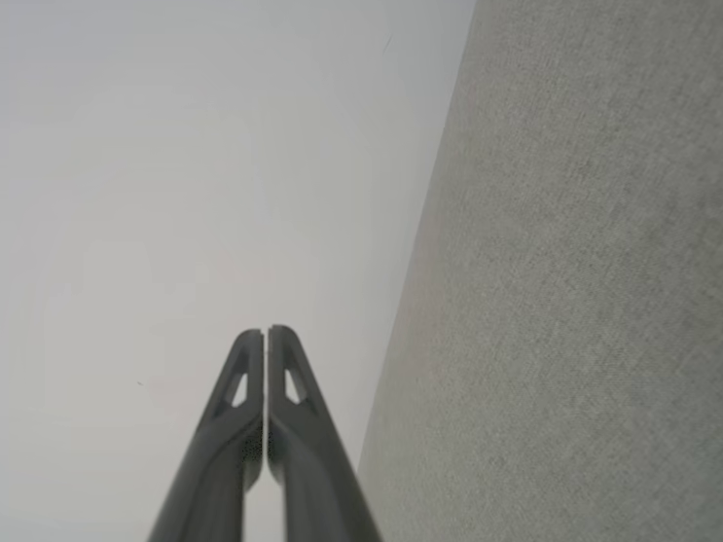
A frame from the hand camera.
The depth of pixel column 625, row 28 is 20 cm.
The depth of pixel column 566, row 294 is 22 cm.
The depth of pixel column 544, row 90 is 25 cm.
